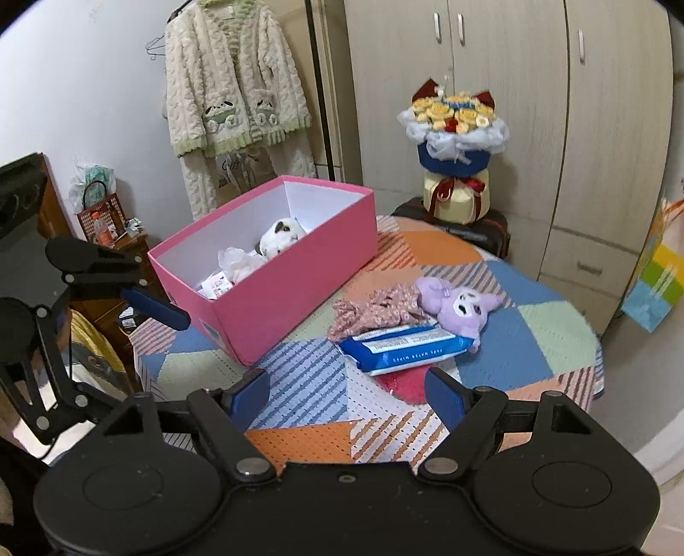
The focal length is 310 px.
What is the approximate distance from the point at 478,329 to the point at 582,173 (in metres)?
0.769

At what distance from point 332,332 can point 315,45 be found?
0.825 meters

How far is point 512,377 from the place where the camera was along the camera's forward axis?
31.7 centimetres

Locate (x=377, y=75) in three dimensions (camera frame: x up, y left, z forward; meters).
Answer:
(0.746, -0.105, 0.855)

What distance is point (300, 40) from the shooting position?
94.6 centimetres

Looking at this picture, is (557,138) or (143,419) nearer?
(143,419)

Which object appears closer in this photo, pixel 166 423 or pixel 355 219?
pixel 166 423

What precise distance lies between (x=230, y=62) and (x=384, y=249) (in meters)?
0.947

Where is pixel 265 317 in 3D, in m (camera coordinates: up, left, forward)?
(-0.017, 0.091, 0.357)

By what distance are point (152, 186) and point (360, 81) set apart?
1.170 metres

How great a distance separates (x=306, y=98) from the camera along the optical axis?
1.117 metres

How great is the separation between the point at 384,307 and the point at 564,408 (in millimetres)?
285

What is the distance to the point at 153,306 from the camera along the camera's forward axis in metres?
0.203

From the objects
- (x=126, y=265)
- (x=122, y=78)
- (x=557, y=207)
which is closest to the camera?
(x=126, y=265)

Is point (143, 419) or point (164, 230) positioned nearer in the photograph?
point (143, 419)

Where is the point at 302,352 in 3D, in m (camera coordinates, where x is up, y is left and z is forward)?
(-0.059, 0.051, 0.379)

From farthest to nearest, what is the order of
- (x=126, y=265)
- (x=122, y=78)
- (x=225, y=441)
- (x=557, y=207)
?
(x=122, y=78) → (x=557, y=207) → (x=126, y=265) → (x=225, y=441)

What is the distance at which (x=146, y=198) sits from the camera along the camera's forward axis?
137.2cm

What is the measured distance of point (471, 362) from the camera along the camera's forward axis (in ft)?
1.113

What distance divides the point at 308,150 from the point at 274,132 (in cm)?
22.9

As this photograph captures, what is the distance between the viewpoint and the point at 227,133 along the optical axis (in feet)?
3.164

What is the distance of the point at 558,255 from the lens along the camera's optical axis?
2.930 ft

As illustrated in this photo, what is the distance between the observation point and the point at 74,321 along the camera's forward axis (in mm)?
892
